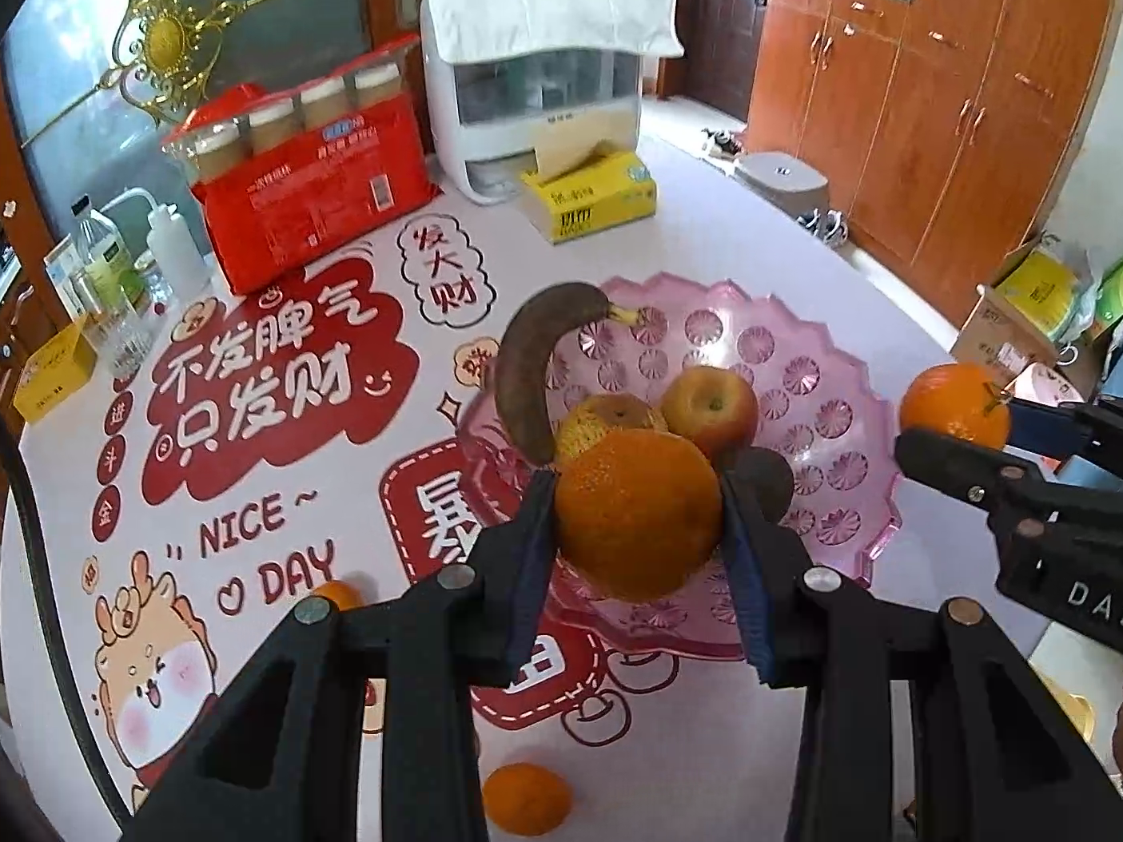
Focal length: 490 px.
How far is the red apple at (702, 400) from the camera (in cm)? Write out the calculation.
Actual size ≈ 6.5 cm
Edges: (674, 380), (753, 438)
Size in pixels = √((753 − 674)² + (438 − 380)²) = 98 px
Distance from the camera = focal length × actual size / size in pixels = 490 × 6.5 / 98 = 32.5 cm
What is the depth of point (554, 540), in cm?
10.6
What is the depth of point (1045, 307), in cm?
113.7
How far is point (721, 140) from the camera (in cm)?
228.2
